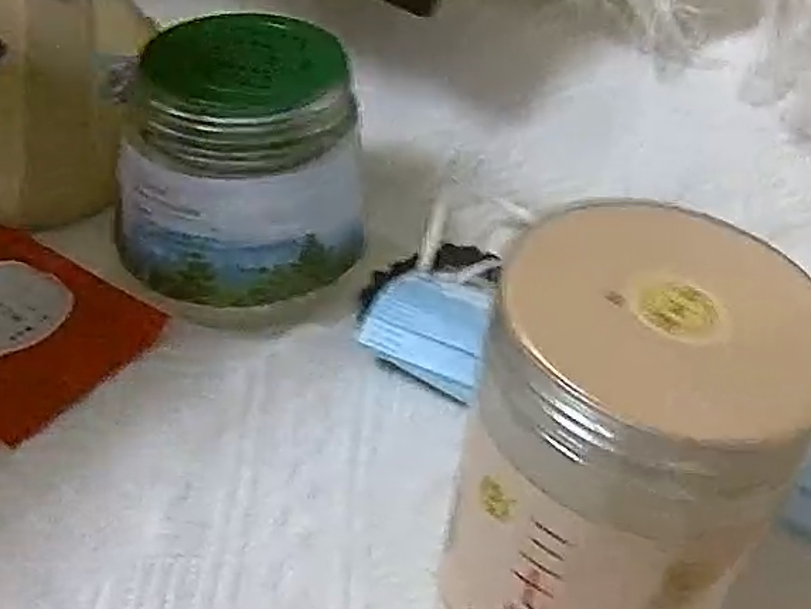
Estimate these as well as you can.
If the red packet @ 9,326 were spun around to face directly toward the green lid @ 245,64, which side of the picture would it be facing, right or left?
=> right
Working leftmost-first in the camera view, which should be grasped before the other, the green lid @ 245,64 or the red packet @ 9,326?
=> the red packet
